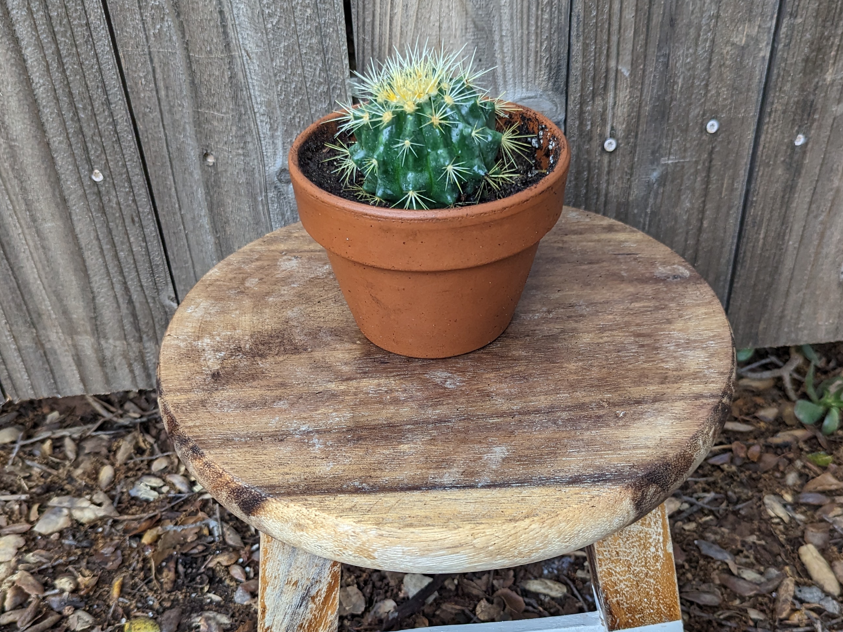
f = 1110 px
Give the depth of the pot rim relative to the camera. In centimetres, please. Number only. 45.0
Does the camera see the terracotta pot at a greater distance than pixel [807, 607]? No
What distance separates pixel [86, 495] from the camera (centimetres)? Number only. 75.8
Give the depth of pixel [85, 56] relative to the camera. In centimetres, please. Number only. 60.7
